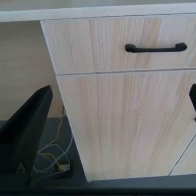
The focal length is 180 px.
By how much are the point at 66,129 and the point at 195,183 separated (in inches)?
33.82

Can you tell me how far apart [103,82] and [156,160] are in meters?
0.641

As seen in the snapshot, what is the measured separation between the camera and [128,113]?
58.6 cm

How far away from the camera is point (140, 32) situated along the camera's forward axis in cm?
34.8

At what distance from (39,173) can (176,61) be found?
3.324 ft

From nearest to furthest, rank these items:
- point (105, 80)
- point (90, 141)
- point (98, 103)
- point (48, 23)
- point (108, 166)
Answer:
point (48, 23), point (105, 80), point (98, 103), point (90, 141), point (108, 166)

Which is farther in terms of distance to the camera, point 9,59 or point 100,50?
point 9,59

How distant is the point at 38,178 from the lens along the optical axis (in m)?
1.071

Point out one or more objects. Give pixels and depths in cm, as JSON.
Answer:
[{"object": "drawer", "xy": [154, 49], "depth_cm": 37.0}]

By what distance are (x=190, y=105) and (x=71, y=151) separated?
2.659 feet

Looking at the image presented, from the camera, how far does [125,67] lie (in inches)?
16.53

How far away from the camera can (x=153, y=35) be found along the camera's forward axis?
1.163 feet

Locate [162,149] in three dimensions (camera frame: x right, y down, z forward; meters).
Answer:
(0.300, 0.241, 0.814)

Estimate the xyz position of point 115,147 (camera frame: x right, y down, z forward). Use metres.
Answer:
(0.075, 0.213, 0.767)

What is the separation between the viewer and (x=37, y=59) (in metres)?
0.939

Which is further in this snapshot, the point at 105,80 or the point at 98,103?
the point at 98,103

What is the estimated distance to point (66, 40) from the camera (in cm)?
35.3

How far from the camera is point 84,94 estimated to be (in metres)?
0.495
